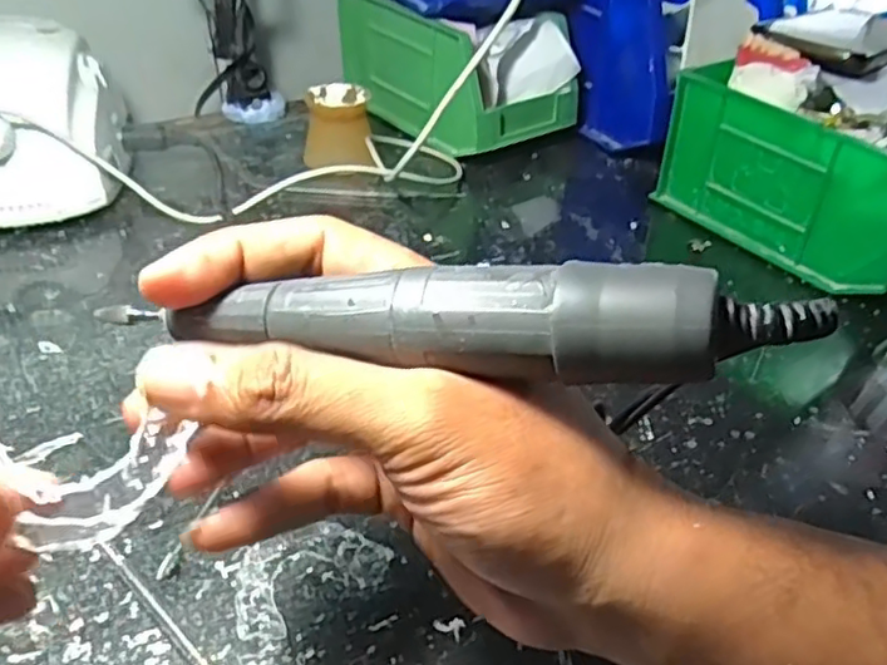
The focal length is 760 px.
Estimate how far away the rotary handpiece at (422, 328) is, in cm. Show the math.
Opposite edges: (104, 318), (838, 318)
Real span ≈ 17.8 cm
Span in the image = 838 - 104 = 734 px
Distance = focal length · real span / span in the image = 760 · 17.8 / 734 = 18.4 cm
